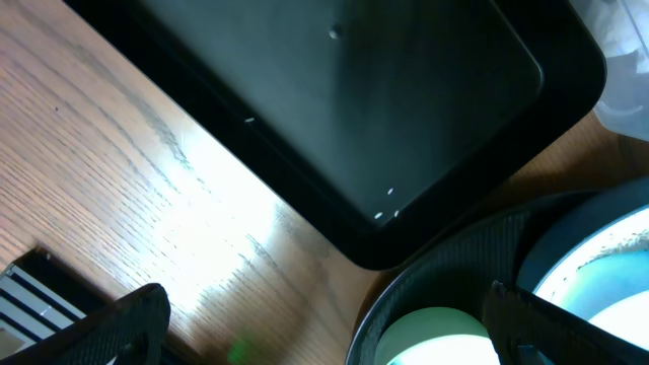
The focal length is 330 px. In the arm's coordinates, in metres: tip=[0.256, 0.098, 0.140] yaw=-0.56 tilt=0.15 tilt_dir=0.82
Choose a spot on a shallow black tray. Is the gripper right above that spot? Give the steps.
Shallow black tray: pixel (377, 242)
Where the gripper would land: (320, 165)
Offset right in the image ≈ 0.044 m
Offset up in the image ≈ -0.057 m
Image right, in the arm's axes = (cos(yaw), sin(yaw)) = (cos(-0.56), sin(-0.56)) = (0.847, -0.531)
Image up, in the arm's axes = (-sin(yaw), cos(yaw)) = (0.531, 0.847)
Move = offset right × image right + offset up × image up = 0.044 × (0.847, -0.531) + (-0.057) × (0.531, 0.847) = (0.007, -0.072) m
New position = tip + move = (0.256, 0.098) + (0.007, -0.072) = (0.263, 0.026) m
Length of the move = √(0.007² + (-0.072)²) = 0.072 m
Lined up (within 0.02 m)? 0.072 ≥ 0.02, so no
